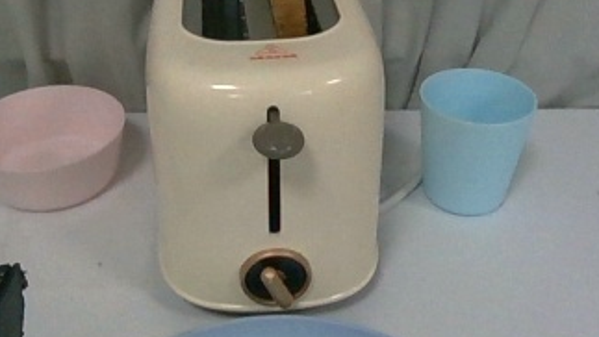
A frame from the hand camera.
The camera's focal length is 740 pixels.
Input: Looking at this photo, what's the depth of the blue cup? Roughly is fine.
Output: 47 centimetres.
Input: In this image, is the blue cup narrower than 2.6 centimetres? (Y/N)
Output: N.
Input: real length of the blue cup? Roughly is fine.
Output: 10 centimetres.
